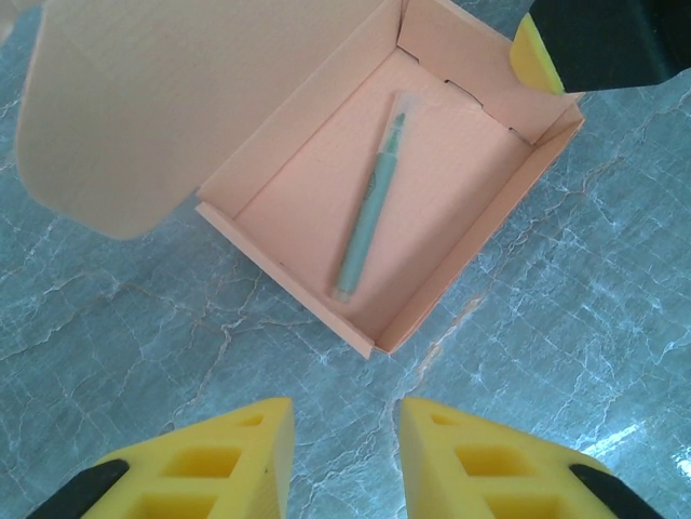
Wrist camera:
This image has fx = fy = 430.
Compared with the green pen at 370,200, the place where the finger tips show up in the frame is lower.
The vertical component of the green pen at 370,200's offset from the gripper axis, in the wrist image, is 0.002m up.
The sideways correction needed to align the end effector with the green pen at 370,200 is 0.013m to the right.
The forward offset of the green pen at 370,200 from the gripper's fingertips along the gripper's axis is 0.148m.
